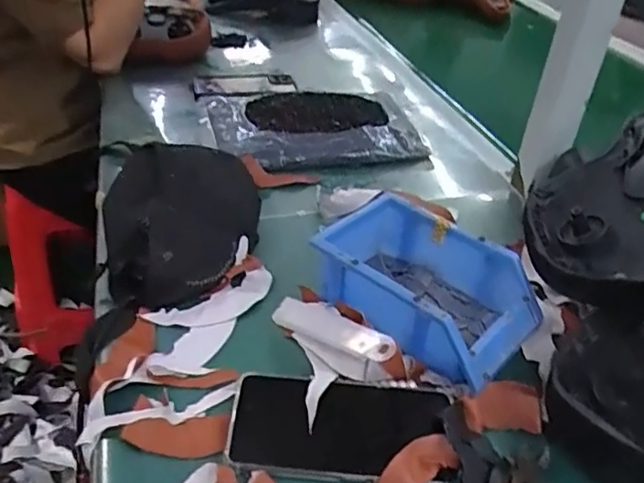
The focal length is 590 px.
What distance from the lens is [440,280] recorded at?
56.9 cm

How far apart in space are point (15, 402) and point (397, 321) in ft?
3.29

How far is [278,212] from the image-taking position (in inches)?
27.26

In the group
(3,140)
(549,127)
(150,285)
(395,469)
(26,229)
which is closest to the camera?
(395,469)

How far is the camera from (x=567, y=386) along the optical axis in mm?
445

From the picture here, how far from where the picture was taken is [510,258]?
0.52m

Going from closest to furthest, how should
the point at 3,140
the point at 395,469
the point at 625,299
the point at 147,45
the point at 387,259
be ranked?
the point at 395,469
the point at 625,299
the point at 387,259
the point at 3,140
the point at 147,45

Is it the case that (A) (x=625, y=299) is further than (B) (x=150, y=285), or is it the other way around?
(B) (x=150, y=285)

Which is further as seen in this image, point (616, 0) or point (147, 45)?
point (147, 45)

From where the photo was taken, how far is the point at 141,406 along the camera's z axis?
43.4 cm

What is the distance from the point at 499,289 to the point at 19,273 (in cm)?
133.0

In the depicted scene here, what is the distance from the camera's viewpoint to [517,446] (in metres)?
0.45

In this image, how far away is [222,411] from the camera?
460 millimetres

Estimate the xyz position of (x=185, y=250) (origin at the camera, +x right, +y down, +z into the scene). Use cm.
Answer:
(-12.9, 0.8, 55.3)

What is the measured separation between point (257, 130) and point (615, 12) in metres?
0.44

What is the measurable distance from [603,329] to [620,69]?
135.3 cm

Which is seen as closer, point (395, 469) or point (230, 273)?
point (395, 469)

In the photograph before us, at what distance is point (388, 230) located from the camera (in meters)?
0.58

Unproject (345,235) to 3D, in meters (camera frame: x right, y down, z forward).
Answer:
(0.022, -0.006, 0.555)

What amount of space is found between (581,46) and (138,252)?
1.656ft

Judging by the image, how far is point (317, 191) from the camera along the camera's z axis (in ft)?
2.42

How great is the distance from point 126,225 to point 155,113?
406 millimetres

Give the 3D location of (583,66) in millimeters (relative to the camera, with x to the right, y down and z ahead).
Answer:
(283, -190, 648)
